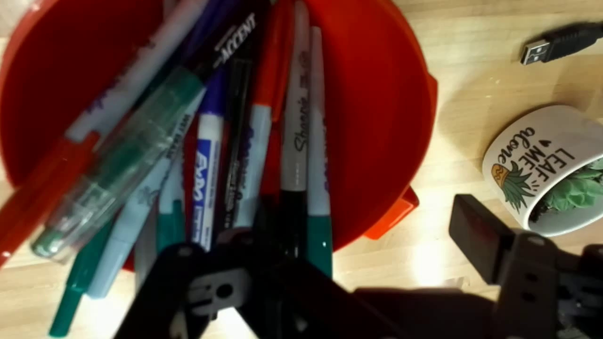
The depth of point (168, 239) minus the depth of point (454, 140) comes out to -116 mm.
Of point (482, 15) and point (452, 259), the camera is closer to point (482, 15).
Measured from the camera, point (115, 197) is 102 mm away.
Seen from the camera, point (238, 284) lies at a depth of 112 mm.
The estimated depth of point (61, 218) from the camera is 96 mm.
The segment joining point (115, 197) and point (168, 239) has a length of 33 mm.
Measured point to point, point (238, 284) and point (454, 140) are 194 mm apart.
